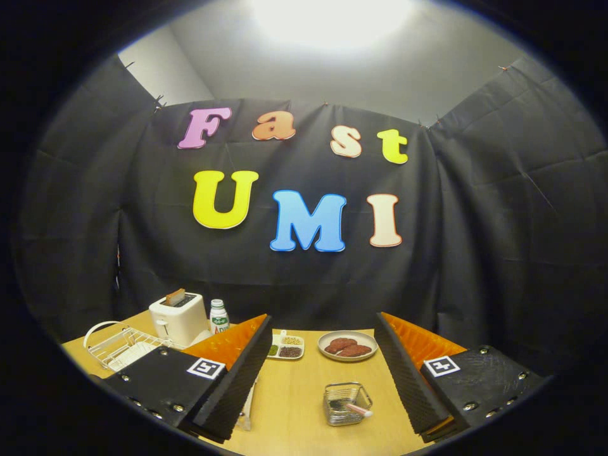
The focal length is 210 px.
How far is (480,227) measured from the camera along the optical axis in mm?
694

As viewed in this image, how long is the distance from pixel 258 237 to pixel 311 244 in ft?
0.79

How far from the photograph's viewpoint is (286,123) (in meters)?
0.99

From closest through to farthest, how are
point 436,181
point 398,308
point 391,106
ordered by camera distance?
1. point 398,308
2. point 436,181
3. point 391,106

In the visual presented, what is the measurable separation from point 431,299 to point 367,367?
649 mm

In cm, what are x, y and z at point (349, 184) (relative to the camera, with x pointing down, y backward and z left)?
(-24.9, -99.1, -22.4)

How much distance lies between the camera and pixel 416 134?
3.486ft

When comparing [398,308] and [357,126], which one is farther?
[357,126]

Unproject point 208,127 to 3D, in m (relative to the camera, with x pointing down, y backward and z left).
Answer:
(-0.635, -0.932, 0.542)

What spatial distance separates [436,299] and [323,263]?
650 millimetres

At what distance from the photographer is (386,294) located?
2.932 ft

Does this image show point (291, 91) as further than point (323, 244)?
Yes

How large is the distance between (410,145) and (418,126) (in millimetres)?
248

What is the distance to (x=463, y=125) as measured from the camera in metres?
0.76

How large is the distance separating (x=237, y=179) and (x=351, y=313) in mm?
907

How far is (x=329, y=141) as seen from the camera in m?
1.01

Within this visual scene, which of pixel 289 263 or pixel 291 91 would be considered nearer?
pixel 289 263

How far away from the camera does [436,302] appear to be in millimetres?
855

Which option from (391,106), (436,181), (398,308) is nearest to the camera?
(398,308)

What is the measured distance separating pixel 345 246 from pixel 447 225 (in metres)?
0.57

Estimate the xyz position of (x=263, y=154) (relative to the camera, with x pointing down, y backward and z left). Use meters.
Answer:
(-0.415, -0.960, 0.206)

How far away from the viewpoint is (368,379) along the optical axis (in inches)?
14.76

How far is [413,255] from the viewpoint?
3.024ft
